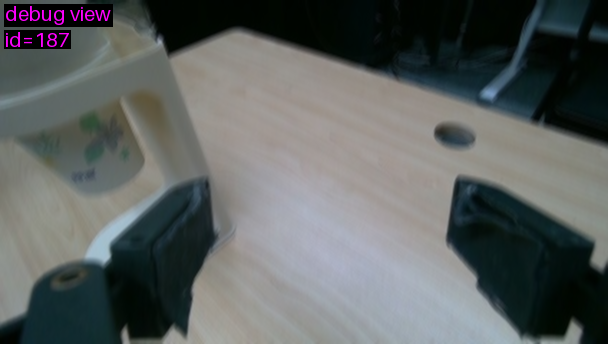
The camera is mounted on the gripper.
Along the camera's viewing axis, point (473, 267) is 3.3 in out.
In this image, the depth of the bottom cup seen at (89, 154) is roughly 7.6 in.
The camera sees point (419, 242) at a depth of 11.3 in.
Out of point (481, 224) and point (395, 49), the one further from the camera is point (395, 49).
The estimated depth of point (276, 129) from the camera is 16.7 in.
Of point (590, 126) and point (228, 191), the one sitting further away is point (590, 126).
